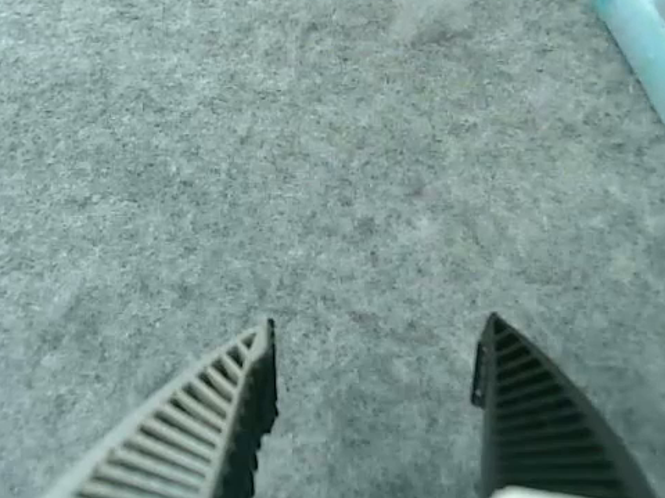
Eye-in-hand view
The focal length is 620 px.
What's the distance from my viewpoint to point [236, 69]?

Approx. 22.4 centimeters

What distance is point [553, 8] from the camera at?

Approx. 23.2 centimeters

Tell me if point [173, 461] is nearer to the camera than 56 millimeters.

Nope

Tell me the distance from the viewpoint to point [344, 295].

Approx. 18.2 centimeters

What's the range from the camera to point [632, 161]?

Approx. 19.9 centimeters

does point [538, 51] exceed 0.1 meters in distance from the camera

Yep

